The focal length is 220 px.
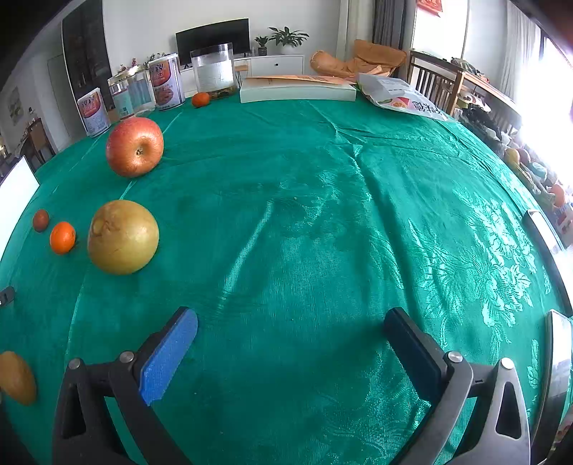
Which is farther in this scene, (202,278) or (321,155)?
(321,155)

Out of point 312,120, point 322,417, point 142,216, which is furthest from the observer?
point 312,120

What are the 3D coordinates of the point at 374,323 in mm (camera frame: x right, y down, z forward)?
(45, 41, 107)

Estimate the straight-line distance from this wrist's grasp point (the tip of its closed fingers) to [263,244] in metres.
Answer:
0.042

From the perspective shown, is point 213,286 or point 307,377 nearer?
point 307,377

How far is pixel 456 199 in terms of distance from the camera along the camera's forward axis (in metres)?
0.169

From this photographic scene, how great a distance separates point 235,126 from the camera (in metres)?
0.244

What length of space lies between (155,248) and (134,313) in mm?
44

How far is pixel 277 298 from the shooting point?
0.116 metres

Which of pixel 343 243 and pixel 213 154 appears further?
pixel 213 154

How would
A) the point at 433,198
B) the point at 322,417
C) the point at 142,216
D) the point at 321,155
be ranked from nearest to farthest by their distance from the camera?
the point at 322,417 < the point at 142,216 < the point at 433,198 < the point at 321,155

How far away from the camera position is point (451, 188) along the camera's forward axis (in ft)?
0.586

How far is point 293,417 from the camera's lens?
7.9cm

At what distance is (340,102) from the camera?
30.9cm

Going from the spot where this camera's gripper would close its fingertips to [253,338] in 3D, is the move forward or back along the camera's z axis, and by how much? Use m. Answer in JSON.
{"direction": "back", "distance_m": 0.026}

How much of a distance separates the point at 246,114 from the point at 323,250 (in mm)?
247

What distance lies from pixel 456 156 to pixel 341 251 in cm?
25.6

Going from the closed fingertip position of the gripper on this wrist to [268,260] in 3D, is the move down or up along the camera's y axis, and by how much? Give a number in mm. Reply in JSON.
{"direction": "up", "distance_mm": 28}

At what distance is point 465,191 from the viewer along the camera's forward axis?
0.586 ft

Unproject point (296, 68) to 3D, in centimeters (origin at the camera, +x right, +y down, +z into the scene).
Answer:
(7.2, -198.8, 188.1)

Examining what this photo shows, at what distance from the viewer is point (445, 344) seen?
95mm

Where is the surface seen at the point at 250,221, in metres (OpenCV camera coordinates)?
(-0.026, -0.016, 0.148)

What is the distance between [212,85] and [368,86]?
289mm

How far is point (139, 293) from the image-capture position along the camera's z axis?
11.4cm

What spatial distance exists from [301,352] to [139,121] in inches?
9.33

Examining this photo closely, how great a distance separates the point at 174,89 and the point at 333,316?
0.467 meters

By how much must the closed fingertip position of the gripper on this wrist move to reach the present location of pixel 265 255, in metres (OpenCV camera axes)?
(-0.015, -0.031, 0.003)
